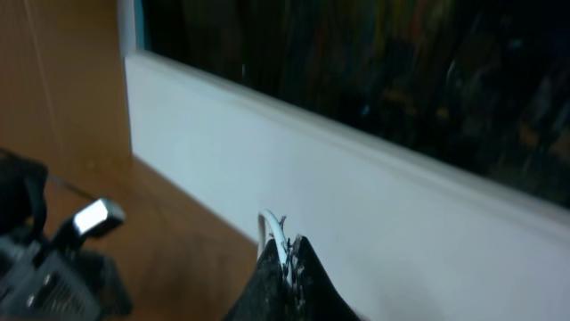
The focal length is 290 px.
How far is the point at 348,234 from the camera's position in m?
0.596

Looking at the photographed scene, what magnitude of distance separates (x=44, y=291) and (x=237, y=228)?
1.812ft

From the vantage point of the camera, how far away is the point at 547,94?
0.490m

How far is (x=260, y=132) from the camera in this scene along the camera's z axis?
2.176 feet

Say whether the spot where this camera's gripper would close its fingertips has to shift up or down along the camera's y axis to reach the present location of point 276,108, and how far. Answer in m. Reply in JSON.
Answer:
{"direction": "up", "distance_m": 0.148}

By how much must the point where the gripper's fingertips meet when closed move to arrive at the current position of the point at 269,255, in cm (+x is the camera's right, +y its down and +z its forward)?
(-0.4, -0.6, -0.9)

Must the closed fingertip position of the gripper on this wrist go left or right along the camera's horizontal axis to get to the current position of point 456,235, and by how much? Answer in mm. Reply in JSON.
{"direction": "right", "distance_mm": 285}

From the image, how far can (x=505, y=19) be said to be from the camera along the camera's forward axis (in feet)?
1.639

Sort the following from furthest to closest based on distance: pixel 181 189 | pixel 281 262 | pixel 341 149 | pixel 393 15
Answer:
pixel 181 189 → pixel 393 15 → pixel 341 149 → pixel 281 262

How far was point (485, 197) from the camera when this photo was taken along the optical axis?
0.437m

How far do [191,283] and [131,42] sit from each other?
76.6cm

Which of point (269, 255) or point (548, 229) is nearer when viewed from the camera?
point (269, 255)

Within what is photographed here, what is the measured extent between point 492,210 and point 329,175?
0.271 meters

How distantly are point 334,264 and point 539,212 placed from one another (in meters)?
0.378

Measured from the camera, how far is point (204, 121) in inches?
30.59

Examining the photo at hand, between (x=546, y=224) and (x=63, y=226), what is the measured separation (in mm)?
629

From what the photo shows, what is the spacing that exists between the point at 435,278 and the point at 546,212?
200 mm

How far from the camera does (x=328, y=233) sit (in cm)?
62.8

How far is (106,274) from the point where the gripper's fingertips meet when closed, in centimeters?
36.1

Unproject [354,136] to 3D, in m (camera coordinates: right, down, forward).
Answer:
(0.140, -0.043, 0.565)

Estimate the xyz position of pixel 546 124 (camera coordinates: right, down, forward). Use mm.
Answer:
(462, -61, 501)

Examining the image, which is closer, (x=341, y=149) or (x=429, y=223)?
(x=429, y=223)

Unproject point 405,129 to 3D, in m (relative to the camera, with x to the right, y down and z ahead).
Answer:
(0.279, -0.066, 0.651)

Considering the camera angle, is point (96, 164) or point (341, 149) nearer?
point (341, 149)

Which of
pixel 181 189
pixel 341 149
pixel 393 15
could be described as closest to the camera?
pixel 341 149

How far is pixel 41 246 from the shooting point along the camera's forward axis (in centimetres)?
30.2

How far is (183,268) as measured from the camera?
67.5 cm
